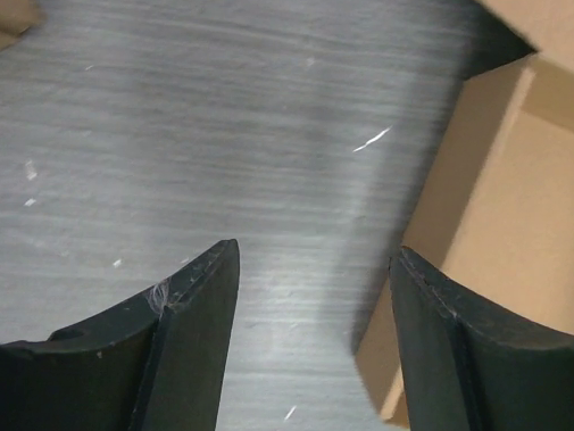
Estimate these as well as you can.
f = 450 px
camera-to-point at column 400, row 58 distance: 24.5 centimeters
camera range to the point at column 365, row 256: 26.5 centimeters
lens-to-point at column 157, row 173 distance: 24.9 centimeters
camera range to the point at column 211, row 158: 25.0 centimeters
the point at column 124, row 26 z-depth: 23.4 centimeters
